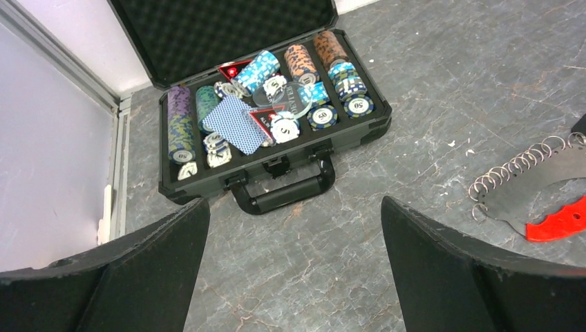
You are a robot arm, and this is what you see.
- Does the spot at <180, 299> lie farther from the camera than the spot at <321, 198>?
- no
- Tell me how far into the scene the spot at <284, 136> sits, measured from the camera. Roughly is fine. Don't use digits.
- four hundred ten millimetres
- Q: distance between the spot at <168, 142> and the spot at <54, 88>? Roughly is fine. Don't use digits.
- two hundred sixty millimetres
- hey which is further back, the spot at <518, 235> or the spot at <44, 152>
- the spot at <44, 152>
